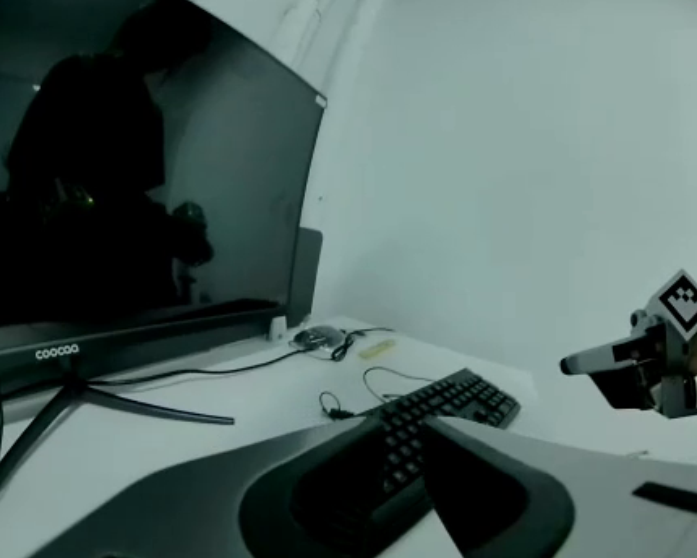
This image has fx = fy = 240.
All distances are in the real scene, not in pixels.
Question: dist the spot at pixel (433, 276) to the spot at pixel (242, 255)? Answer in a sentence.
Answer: The spot at pixel (433, 276) and the spot at pixel (242, 255) are 55.4 cm apart.

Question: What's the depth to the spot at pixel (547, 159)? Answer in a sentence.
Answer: The distance from the camera to the spot at pixel (547, 159) comes out to 53.2 cm.

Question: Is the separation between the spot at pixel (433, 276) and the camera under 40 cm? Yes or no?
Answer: no

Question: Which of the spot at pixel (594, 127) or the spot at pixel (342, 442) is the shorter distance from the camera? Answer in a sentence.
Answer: The spot at pixel (594, 127) and the spot at pixel (342, 442) differ in depth, and the closer of them is the spot at pixel (342, 442).

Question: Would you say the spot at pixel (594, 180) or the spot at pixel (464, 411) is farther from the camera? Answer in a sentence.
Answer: As for the spot at pixel (594, 180) and the spot at pixel (464, 411), the farther away is the spot at pixel (594, 180).

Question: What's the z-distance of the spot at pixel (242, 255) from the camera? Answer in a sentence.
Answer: In this image, the depth of the spot at pixel (242, 255) is roughly 32.5 cm.

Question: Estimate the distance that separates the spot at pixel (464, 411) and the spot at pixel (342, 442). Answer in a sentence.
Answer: From the spot at pixel (464, 411) to the spot at pixel (342, 442) it is 31.6 cm.

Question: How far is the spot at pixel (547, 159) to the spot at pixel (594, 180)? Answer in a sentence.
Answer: The real-world distance between the spot at pixel (547, 159) and the spot at pixel (594, 180) is approximately 15.4 cm.

